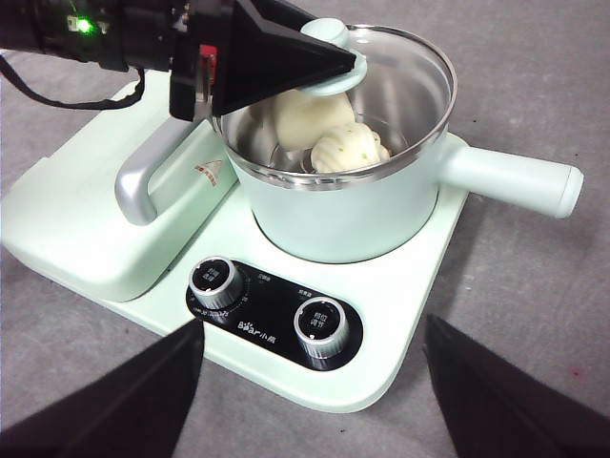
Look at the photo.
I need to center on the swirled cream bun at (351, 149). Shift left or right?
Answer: right
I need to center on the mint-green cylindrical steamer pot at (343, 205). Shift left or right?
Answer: right
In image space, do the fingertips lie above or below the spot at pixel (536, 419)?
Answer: above
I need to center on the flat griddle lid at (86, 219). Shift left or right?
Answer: left
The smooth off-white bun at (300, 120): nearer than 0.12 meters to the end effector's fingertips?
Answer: no
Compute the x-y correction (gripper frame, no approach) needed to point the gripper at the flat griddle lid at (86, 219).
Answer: left: 17 centimeters, down: 4 centimeters
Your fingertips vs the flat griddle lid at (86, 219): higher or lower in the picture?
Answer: lower
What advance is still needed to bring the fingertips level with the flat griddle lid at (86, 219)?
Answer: 21 centimeters
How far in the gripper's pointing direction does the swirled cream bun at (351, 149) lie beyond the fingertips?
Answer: 19 centimeters
